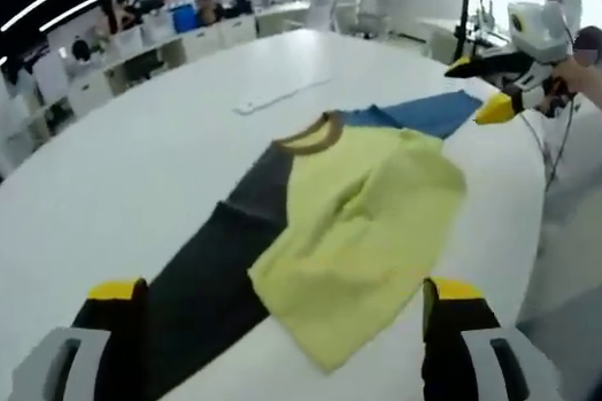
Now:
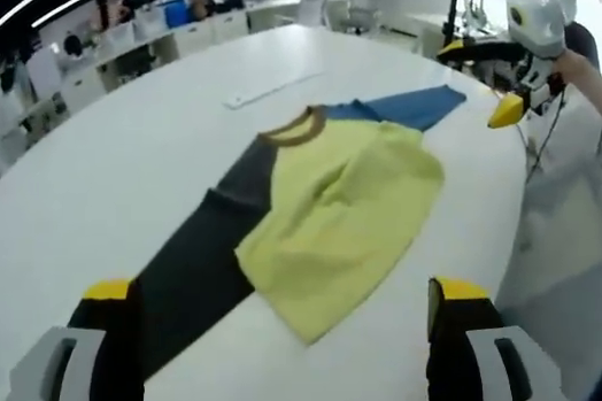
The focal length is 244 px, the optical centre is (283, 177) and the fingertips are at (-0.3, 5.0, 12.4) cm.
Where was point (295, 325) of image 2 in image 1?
[312, 352]
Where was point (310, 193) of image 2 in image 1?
[331, 207]
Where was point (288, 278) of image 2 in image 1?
[306, 300]
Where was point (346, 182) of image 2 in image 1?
[368, 194]
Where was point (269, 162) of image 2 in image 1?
[284, 172]
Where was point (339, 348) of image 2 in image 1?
[359, 375]
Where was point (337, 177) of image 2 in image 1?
[358, 189]
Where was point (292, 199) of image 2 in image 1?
[310, 214]
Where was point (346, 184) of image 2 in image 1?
[368, 197]
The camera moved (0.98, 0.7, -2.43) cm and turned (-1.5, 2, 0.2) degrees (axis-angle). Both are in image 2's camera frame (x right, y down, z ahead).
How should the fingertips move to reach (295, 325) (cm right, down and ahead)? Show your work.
In image 1: (312, 352)
Lens distortion: too large to triangulate
Estimated depth: about 20.5 cm
Right of the camera: about 1.1 cm
Down from the camera: about 14.3 cm
From the fingertips = (right, down, depth) - fingertips = (1.1, 14.3, 20.5) - (-0.3, 5.0, 12.4) = (1.4, 9.3, 8.1) cm
Between the fingers? no
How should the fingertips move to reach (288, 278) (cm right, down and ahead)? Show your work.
In image 1: (306, 300)
Lens distortion: too large to triangulate
Estimated depth: about 23.6 cm
Right of the camera: about 0.6 cm
Down from the camera: about 10.4 cm
From the fingertips = (right, down, depth) - fingertips = (0.6, 10.4, 23.6) - (-0.3, 5.0, 12.4) = (0.9, 5.4, 11.2) cm
Between the fingers? no
